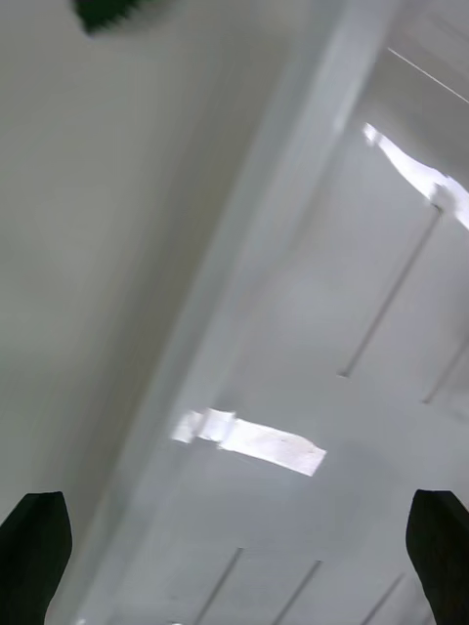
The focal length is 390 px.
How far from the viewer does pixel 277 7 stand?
0.116 m

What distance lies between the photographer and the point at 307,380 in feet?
0.534

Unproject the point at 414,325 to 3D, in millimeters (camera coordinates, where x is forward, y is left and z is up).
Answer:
(163, -79, -5)

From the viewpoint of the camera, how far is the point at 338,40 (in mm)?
121

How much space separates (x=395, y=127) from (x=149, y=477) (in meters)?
0.167

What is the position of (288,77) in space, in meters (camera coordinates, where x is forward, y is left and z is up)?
(0.123, -0.019, 0.077)

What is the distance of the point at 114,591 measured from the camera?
0.614 ft

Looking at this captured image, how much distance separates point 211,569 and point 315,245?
0.170 meters

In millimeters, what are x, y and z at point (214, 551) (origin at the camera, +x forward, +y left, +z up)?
(190, 7, -118)

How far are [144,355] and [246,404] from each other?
47mm

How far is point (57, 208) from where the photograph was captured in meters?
0.125

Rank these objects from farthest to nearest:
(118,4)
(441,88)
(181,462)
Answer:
1. (181,462)
2. (441,88)
3. (118,4)

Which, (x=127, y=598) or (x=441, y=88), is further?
(x=127, y=598)

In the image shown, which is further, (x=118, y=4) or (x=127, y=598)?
(x=127, y=598)

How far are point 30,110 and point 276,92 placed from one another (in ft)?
0.250

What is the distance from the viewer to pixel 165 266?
0.139 meters

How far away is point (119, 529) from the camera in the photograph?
0.173 meters

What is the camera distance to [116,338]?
0.146 m

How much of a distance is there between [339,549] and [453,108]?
21.4 centimetres

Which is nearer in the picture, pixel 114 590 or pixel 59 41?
pixel 59 41

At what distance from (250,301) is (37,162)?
8.4 cm

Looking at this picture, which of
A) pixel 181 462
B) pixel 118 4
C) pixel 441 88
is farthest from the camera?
pixel 181 462

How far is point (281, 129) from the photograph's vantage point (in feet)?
0.421
